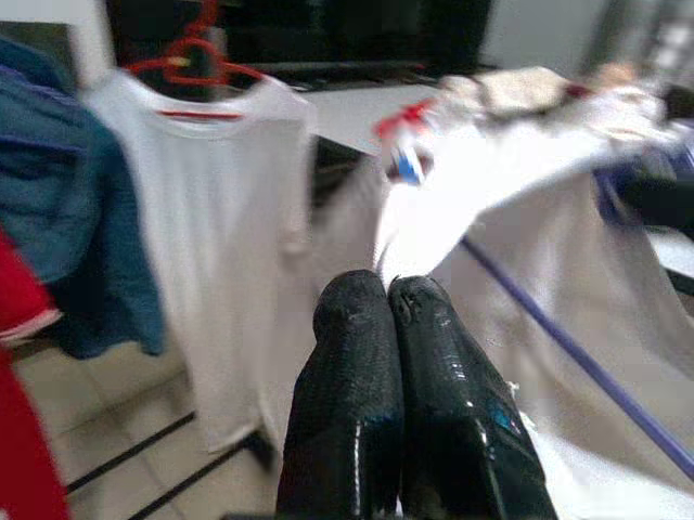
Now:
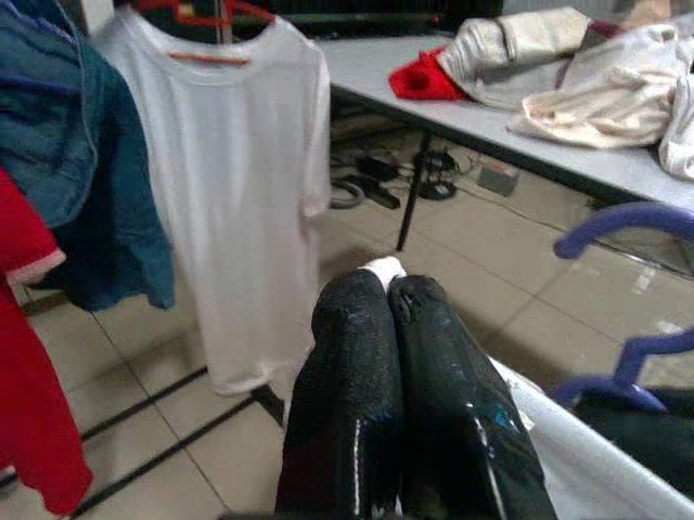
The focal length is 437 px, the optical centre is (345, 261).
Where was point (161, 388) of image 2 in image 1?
[147, 435]
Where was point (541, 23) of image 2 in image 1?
[517, 82]
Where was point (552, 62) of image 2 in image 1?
[527, 117]
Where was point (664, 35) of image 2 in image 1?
[630, 97]
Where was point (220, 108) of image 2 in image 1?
[212, 160]
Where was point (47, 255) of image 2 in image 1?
[42, 312]
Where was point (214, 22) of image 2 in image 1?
[204, 81]
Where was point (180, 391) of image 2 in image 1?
[166, 438]
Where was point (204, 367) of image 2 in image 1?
[191, 414]
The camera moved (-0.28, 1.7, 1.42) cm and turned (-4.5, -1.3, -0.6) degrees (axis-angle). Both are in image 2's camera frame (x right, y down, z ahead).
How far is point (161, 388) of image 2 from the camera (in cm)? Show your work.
Same point in image 1: (147, 435)
Lens distortion: small
Corrected for the turn = (147, 435) rotated by (4.5, 1.3, 0.6) degrees = (162, 393)
Shift in y = 393 − 388 = 5 px, too small to triangulate
Depth by eye ≈ 100.5 cm
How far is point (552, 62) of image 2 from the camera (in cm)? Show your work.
Same point in image 1: (527, 117)
Lens distortion: small
Corrected for the turn = (527, 117) rotated by (4.5, 1.3, 0.6) degrees = (546, 78)
Shift in y = 78 − 62 = 16 px
Pixels from centre = 78 − 261 = -183 px
Depth = (focal length × move down − pixels from centre × move ahead) ÷ shift = (437 × 1.7 − (-183) × 1.42) ÷ 16 = (742.9 − (-259.86)) ÷ 16 = 1002.76 ÷ 16 = 62.7 cm
